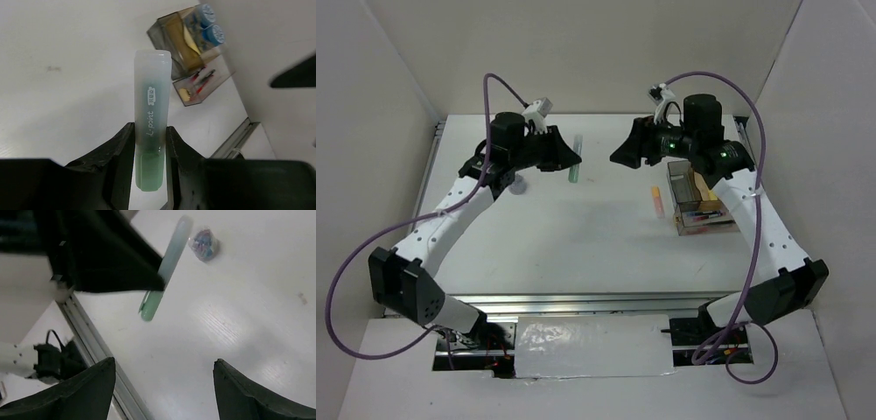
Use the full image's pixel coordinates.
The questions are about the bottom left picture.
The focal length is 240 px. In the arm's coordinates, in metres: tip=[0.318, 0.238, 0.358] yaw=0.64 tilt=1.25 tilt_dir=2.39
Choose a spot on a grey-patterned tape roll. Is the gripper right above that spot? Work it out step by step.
Grey-patterned tape roll: pixel (203, 243)
Going straight down, the gripper lands at: (259, 397)
Offset right in the picture ≈ -0.074 m
Offset up in the picture ≈ 0.331 m
Picture right, in the arm's axes = (cos(yaw), sin(yaw)) = (cos(0.64), sin(0.64)) = (0.802, 0.597)
Picture up, in the arm's axes = (-sin(yaw), cos(yaw)) = (-0.597, 0.802)
Move = offset right × picture right + offset up × picture up = -0.074 × (0.802, 0.597) + 0.331 × (-0.597, 0.802) = (-0.257, 0.221) m
Target = tip + move = (0.318, 0.238) + (-0.257, 0.221) = (0.061, 0.459) m
Distance to move = √((-0.257)² + 0.221²) = 0.339 m
Lined up (within 0.02 m)? 0.339 ≥ 0.02, so no
